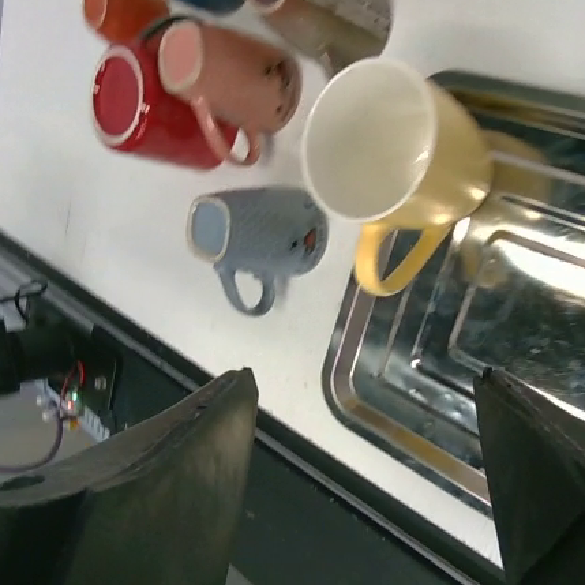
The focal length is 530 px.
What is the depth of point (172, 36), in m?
0.356
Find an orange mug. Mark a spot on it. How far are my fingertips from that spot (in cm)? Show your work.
Where the fingertips would meet: pixel (364, 382), depth ~ 14.9 cm
Orange mug: pixel (229, 74), depth ~ 35.9 cm
Forward = object depth - fingertip depth = 35.9 - 14.9 = 21.0 cm
Right of the fingertips ~ -9.4 cm
Down from the fingertips ~ -18.4 cm
Distance = sqrt(forward**2 + right**2 + down**2) = sqrt(21.0**2 + (-9.4)**2 + (-18.4)**2) = 29.5 cm
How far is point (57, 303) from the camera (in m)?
0.634
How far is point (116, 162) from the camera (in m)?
0.545
